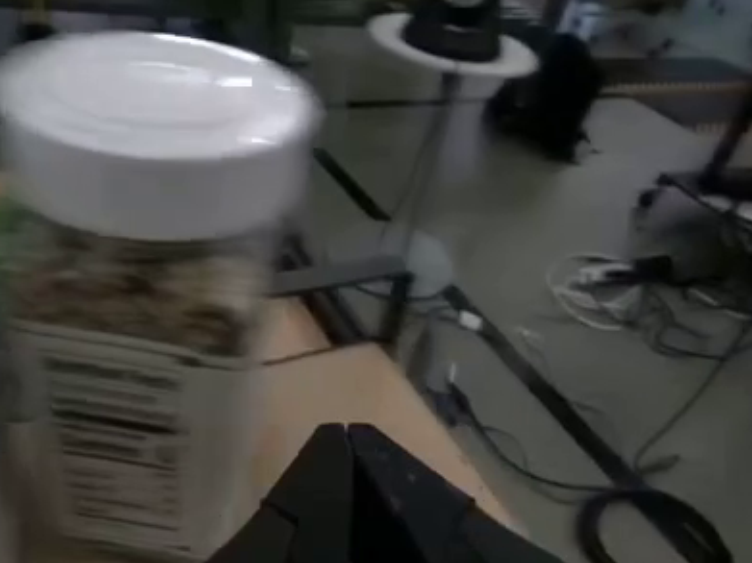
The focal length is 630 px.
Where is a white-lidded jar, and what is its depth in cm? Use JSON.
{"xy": [160, 122], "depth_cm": 8.8}
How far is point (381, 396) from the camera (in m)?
0.200
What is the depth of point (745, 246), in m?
1.998
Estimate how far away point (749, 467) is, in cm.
146.6
